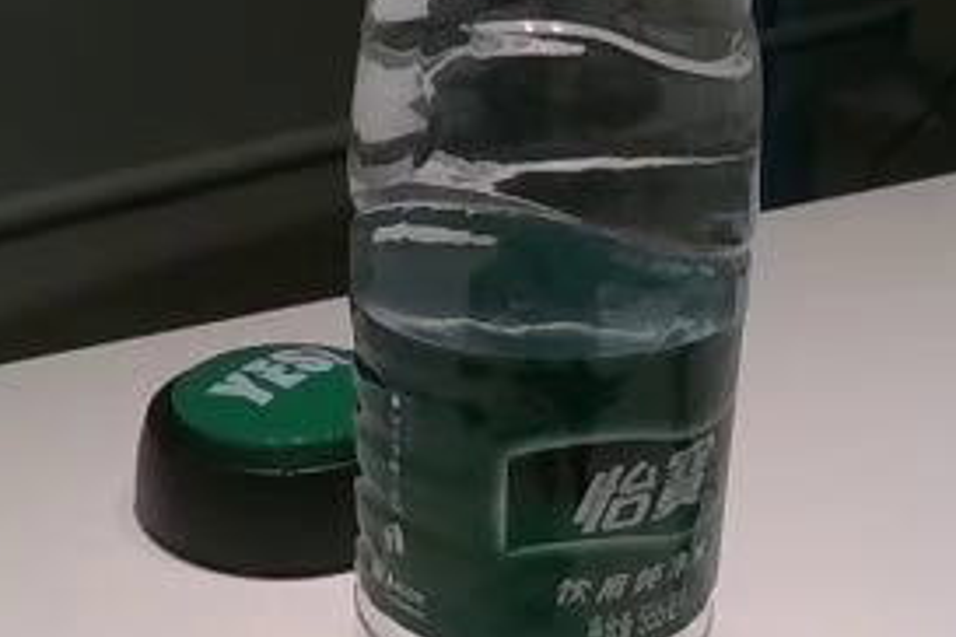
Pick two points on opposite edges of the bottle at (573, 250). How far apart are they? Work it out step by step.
Actual size: about 6.0 cm
Edge pixels: (355, 250), (747, 250)
Size in pixels = 747 - 355 = 392 px
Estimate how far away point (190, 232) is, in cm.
109.3
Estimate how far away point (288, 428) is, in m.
0.37
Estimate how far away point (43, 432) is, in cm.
44.2
